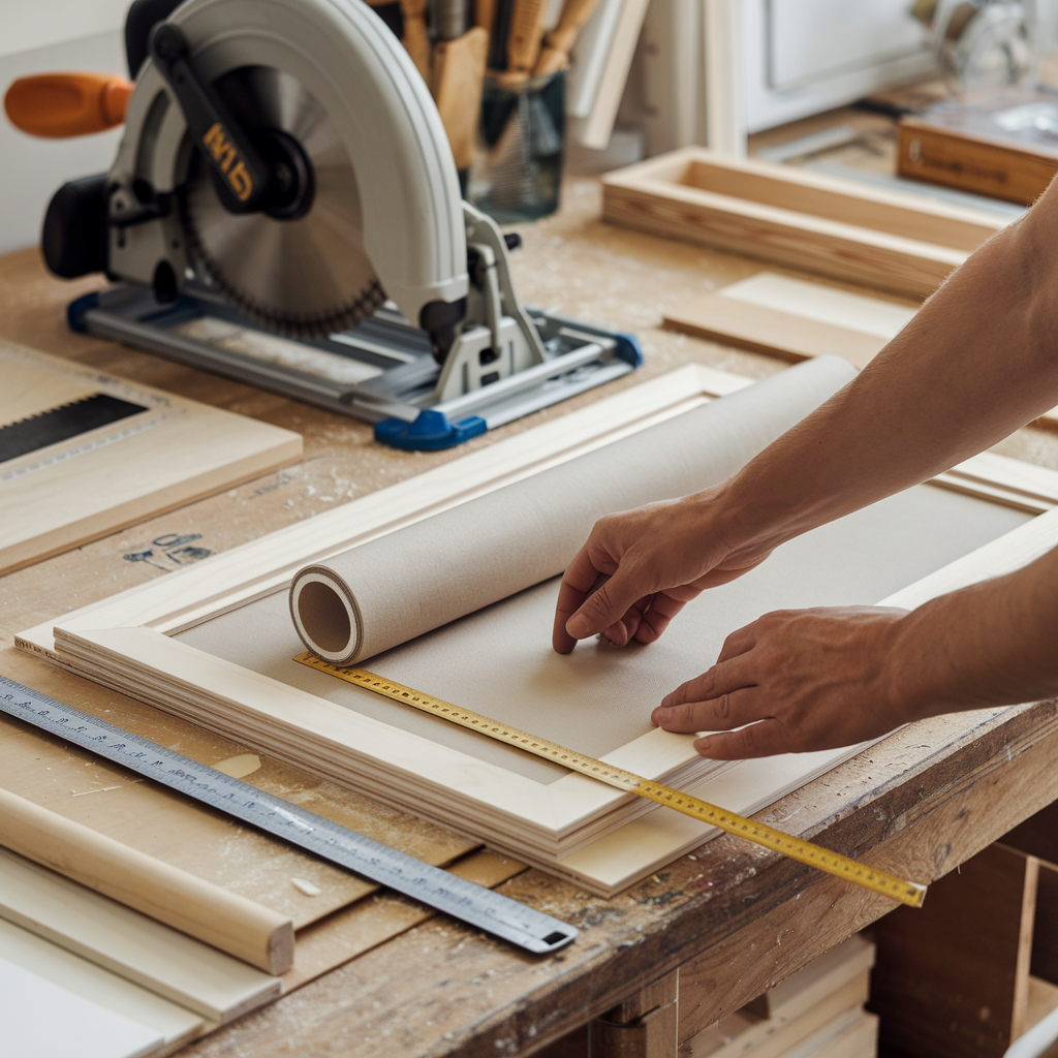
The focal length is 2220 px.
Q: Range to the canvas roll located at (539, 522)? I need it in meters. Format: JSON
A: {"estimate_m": 1.748}
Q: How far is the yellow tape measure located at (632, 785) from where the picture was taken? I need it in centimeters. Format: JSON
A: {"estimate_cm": 149.6}
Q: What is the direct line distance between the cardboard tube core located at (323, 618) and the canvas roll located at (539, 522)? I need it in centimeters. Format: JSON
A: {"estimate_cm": 19.3}
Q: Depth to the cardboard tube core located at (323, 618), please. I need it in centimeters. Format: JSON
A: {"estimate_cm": 167.5}
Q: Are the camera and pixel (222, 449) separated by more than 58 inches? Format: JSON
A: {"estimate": true}
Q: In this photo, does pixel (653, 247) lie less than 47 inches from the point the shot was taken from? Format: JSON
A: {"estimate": false}
